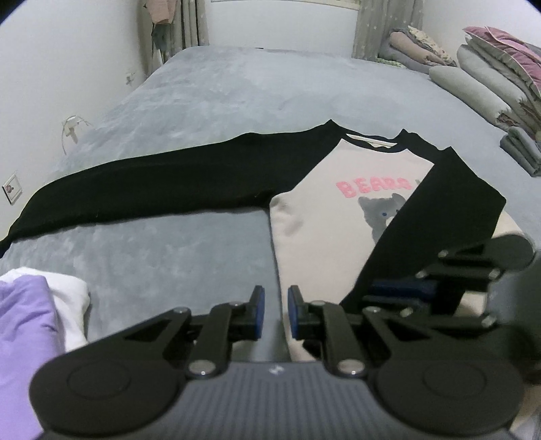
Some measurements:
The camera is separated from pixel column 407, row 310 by 0.151 m.
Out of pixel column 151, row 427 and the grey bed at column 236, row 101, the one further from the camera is the grey bed at column 236, row 101.
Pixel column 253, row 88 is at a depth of 0.550 m.
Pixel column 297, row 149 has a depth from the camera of 0.331 m.
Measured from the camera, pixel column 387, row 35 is 1.655 m away.
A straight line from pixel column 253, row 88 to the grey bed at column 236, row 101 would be 0.113 m long.
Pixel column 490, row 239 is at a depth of 0.148 m.
